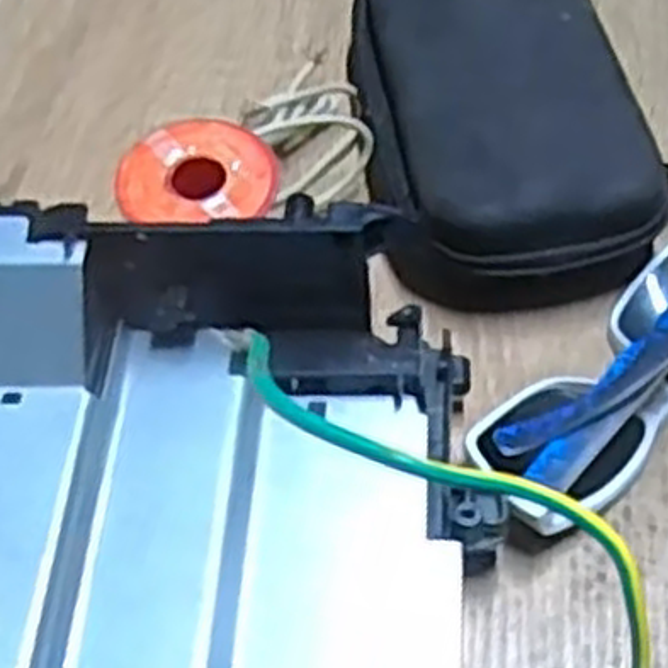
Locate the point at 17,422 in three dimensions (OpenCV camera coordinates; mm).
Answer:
(-85, 24, 336)

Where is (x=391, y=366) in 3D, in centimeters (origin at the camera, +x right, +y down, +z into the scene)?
(1.8, 1.0, 35.8)

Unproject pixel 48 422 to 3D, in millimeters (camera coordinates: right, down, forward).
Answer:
(-77, 24, 335)

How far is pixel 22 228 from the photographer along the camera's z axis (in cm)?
34.5

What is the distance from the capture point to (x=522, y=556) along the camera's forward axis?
0.367 metres

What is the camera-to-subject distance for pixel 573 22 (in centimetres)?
45.4

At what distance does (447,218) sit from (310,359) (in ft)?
0.261

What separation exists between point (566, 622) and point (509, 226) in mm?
132

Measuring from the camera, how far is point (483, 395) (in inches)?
16.02

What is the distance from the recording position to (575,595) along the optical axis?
0.357 meters

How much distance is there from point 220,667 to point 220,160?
0.177 metres

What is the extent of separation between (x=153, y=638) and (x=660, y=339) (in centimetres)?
17.6

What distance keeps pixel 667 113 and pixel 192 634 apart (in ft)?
0.993

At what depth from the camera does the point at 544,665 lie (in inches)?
13.54

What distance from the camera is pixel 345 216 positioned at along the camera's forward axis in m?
0.333

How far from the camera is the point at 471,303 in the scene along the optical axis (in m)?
0.429

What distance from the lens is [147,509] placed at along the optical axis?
334mm
